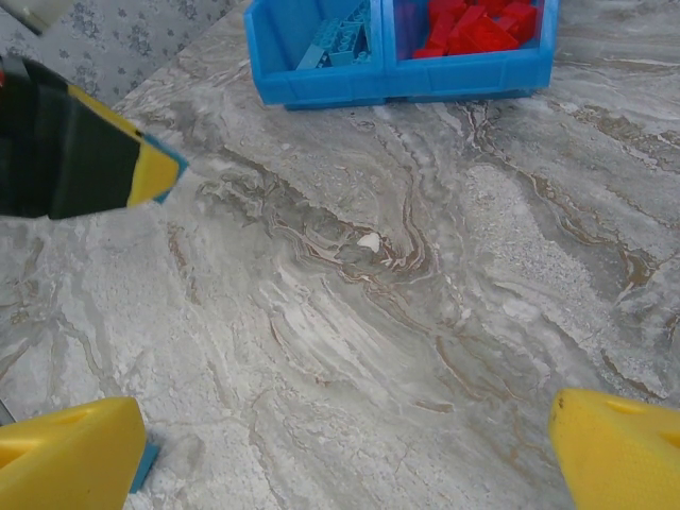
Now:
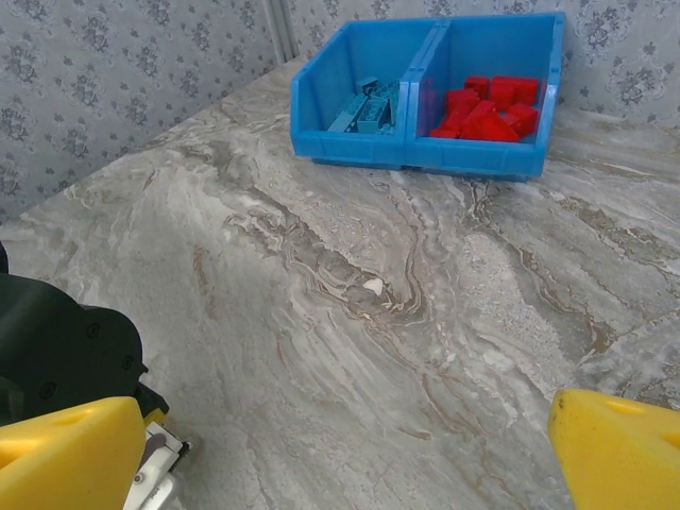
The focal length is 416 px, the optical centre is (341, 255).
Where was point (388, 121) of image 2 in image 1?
[364, 49]
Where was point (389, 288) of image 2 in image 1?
[387, 242]
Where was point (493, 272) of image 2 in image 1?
[504, 207]
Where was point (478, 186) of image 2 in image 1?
[476, 109]
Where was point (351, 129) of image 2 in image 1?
[323, 64]
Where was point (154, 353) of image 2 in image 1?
[138, 350]
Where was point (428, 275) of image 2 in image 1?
[430, 221]
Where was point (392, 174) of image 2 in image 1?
[376, 110]
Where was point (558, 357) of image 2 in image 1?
[590, 298]
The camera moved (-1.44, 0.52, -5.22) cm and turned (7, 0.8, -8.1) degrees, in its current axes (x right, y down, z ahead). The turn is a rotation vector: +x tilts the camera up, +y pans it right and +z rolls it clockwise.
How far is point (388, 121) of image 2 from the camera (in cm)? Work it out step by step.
Match in image 1: (364, 49)
Lens distortion: small
Without the rotation = (364, 49) rotated by (-7, -0.8, 8.1) degrees = (381, 114)
Shift in x = 381 - 388 = -7 px, too small to triangulate
Depth ~ 60.9 cm
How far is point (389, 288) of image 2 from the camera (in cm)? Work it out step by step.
Match in image 1: (387, 242)
Lens distortion: small
Without the rotation = (387, 242) rotated by (-7, -0.8, 8.1) degrees = (379, 299)
Shift in y = 299 - 288 = 11 px
Pixels from centre = 299 - 255 = 44 px
Depth = (focal length * move down - pixels from centre * move ahead) / shift = (416 * 0.52 - 44 * (-5.22)) / 11 = (216.32 - (-229.68)) / 11 = 446 / 11 = 40.5 cm
